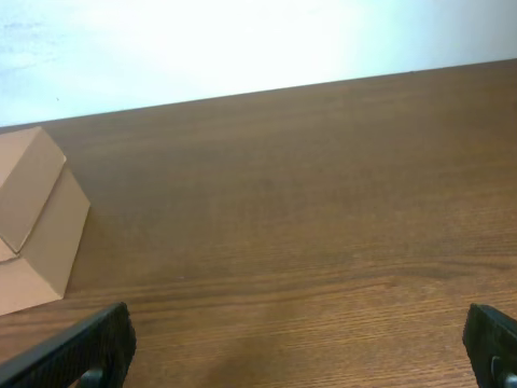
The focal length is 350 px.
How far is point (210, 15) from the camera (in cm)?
52.4
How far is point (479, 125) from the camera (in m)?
0.454
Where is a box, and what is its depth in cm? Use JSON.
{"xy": [23, 199], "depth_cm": 27.8}
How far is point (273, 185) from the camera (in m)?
0.395
